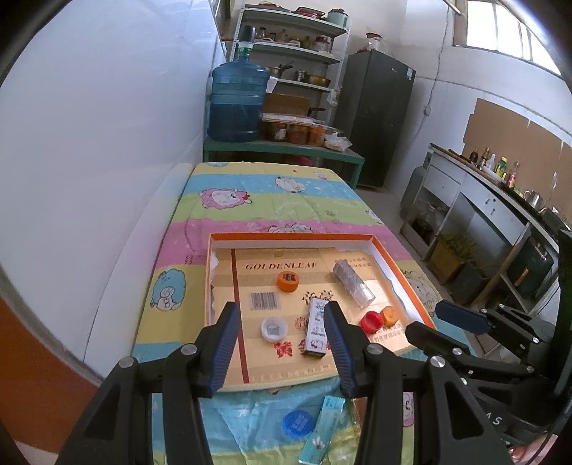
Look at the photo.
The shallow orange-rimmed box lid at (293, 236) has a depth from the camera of 36.4 centimetres.
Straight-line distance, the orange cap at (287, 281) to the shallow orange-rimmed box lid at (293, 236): 9.8 centimetres.
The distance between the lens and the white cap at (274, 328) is 24.8 centimetres.
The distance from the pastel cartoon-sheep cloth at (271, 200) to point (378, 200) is 183.1 centimetres.
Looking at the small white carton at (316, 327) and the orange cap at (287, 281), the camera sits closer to the small white carton.
